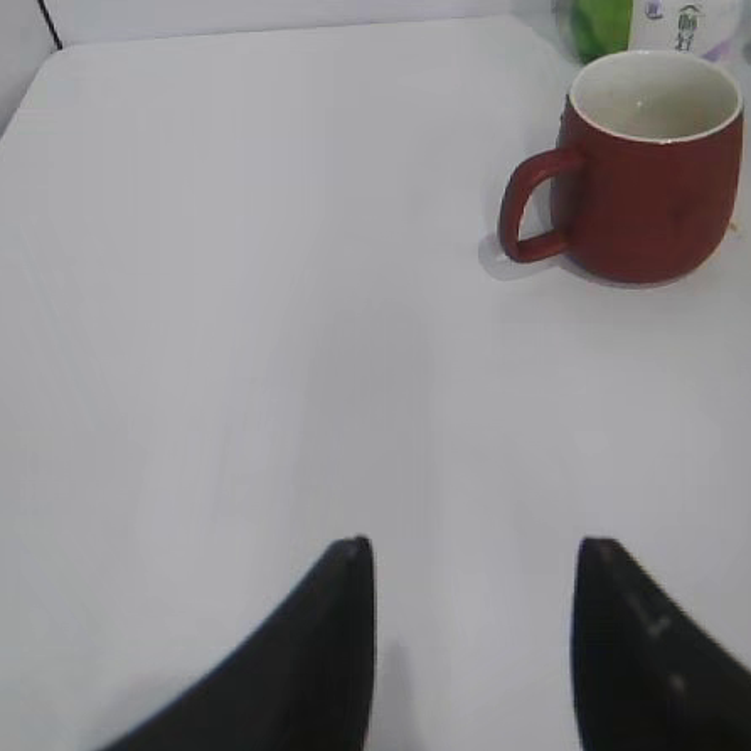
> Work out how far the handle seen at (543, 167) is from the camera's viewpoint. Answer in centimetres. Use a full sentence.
Seen from the camera, the handle seen at (543, 167) lies at a depth of 37.7 cm.
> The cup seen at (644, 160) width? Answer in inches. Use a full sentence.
The cup seen at (644, 160) measures 3.3 in across.
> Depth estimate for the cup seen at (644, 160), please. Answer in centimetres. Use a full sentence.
Along the camera's viewing axis, the cup seen at (644, 160) is 35.7 cm out.
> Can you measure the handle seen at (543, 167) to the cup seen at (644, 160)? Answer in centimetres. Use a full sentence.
distance from the handle seen at (543, 167) to the cup seen at (644, 160) is roughly 4.6 cm
